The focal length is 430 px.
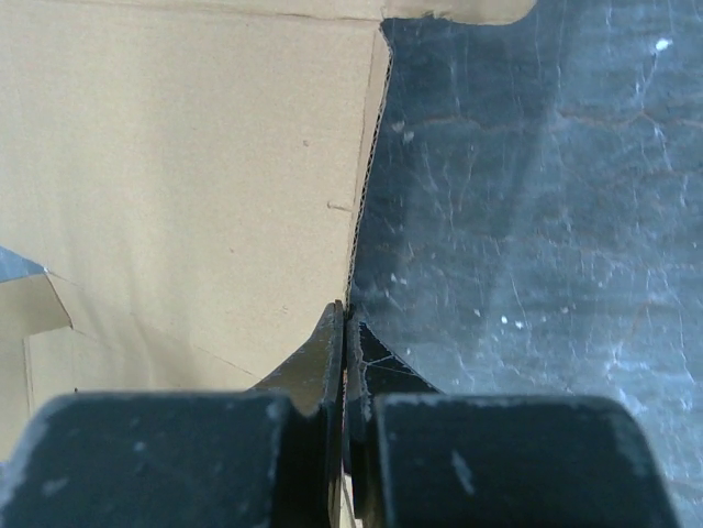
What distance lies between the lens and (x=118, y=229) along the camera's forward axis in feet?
0.887

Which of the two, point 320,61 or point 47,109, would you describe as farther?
point 47,109

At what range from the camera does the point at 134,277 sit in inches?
10.69

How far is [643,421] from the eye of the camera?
7.98 inches

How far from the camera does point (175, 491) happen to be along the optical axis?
30 mm

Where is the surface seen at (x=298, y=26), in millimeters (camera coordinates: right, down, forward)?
(-22, -99, 177)

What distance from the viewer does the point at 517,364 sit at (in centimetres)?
22.0

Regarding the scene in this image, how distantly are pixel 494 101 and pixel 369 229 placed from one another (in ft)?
0.288

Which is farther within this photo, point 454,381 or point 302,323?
point 454,381

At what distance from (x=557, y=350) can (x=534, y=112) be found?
0.114 m

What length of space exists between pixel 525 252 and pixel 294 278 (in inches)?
4.40

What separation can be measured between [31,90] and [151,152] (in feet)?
0.401

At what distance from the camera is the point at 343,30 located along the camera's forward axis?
0.546 ft

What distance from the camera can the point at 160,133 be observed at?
9.26 inches

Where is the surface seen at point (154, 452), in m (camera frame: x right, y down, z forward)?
(-0.015, 0.014, 0.032)

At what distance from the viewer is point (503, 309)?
216 mm

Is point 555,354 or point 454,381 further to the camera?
point 454,381
